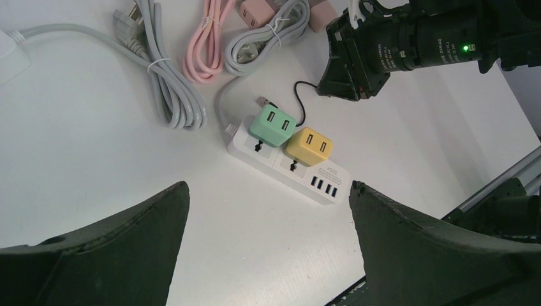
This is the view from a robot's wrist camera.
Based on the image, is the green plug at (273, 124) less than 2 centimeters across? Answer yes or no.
No.

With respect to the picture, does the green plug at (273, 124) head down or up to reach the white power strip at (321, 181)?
Down.

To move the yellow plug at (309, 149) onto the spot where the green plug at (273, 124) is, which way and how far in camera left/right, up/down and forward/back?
Left by 3.9 centimeters, up by 2.6 centimeters, back by 0.9 centimeters.

